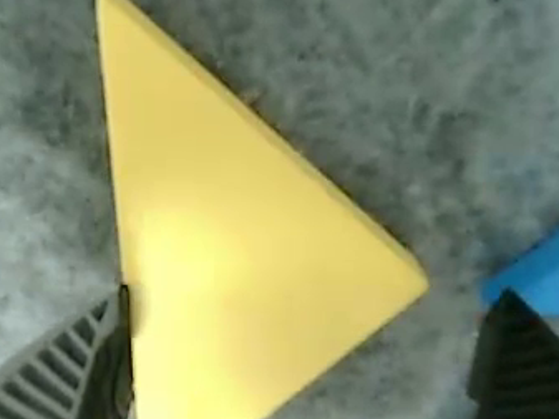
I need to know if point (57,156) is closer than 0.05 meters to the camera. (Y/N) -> N
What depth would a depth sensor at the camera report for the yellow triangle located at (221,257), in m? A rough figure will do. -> The distance from the camera to the yellow triangle located at (221,257) is 0.11 meters.
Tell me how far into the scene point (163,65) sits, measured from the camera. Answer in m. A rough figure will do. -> Point (163,65) appears at a camera distance of 0.10 meters.
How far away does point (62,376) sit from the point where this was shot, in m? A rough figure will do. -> Along the camera's viewing axis, point (62,376) is 0.10 meters out.
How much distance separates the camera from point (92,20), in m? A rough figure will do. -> Seen from the camera, point (92,20) lies at a depth of 0.10 meters.
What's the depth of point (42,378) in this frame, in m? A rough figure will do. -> Relative to the camera, point (42,378) sits at a depth of 0.10 meters.
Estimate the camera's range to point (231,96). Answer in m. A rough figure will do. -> From where the picture was taken, point (231,96) is about 0.11 meters away.
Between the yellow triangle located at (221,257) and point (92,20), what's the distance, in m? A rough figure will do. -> Measured in 3D, the distance from the yellow triangle located at (221,257) to point (92,20) is 0.04 meters.
